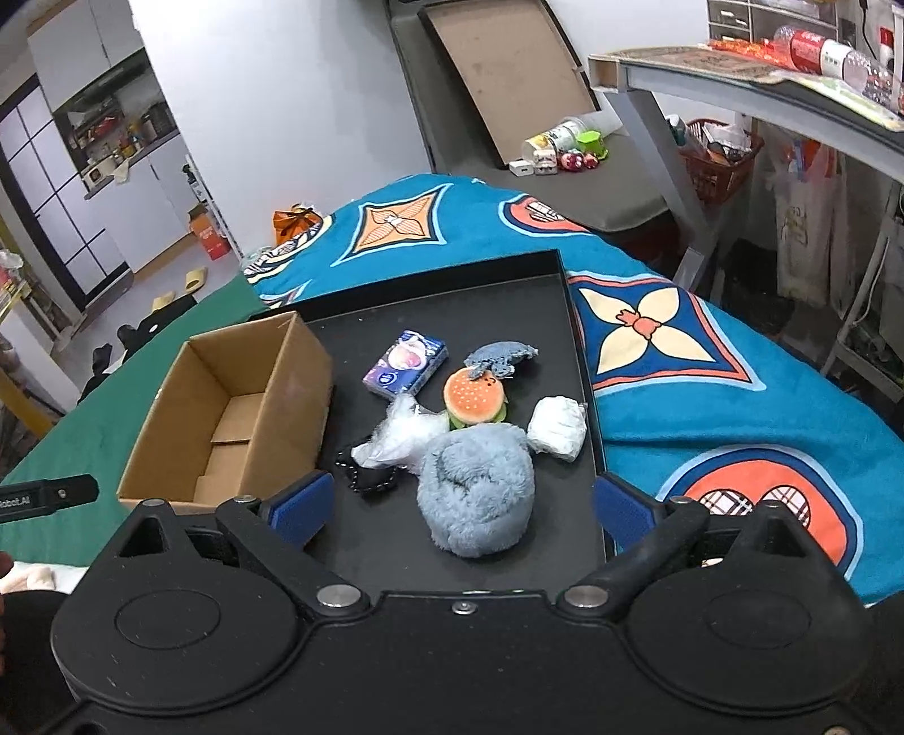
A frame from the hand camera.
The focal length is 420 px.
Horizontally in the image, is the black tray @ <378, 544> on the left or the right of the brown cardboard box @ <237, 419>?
Right
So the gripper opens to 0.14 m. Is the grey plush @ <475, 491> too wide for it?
No
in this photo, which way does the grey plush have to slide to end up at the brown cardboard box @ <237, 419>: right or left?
Left
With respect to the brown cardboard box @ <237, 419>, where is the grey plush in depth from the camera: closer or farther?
Closer
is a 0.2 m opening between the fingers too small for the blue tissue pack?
No
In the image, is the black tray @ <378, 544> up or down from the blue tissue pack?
Down
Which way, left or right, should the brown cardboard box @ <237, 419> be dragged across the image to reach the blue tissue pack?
Right
